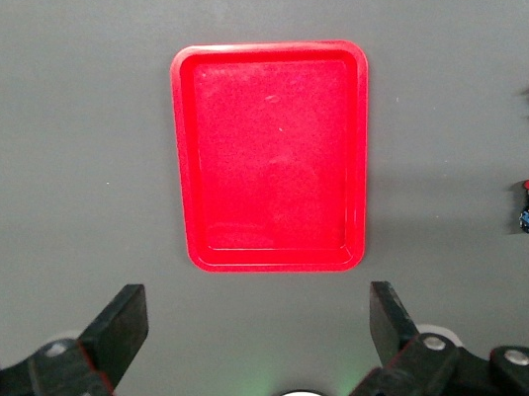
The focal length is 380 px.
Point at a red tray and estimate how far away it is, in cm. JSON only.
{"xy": [271, 115], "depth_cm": 55.2}
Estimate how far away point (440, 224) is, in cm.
58.0
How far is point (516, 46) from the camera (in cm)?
51.6
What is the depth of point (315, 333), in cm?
63.3
